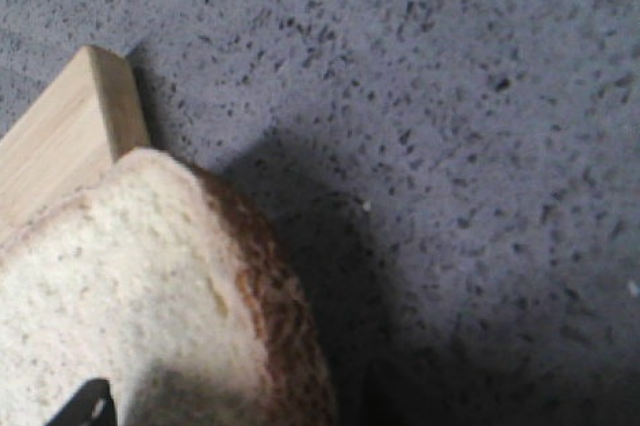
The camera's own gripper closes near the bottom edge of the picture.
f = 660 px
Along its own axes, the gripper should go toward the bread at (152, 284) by 2 centimeters to the left and 2 centimeters up.
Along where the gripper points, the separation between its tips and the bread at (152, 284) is 2 centimeters.
